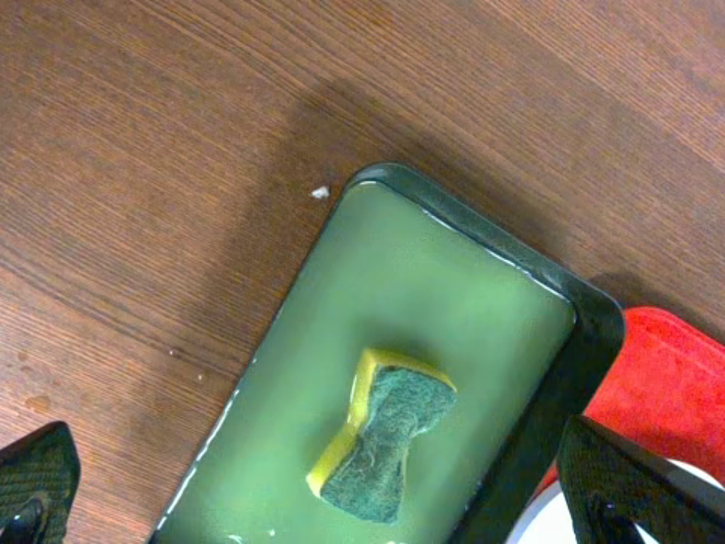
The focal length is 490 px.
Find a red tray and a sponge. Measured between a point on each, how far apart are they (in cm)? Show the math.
Red tray: at (684, 398), depth ≈ 34.0 cm
Sponge: at (402, 395), depth ≈ 27.9 cm
Gap in the image plane ≈ 20.9 cm
Depth gap = 34.0 - 27.9 = 6.1 cm
Distance = √(gap in the image plane² + depth gap²) = √(20.9² + 6.1²) = 21.8 cm
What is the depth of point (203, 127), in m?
0.271
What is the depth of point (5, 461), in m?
0.075
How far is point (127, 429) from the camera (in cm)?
28.4
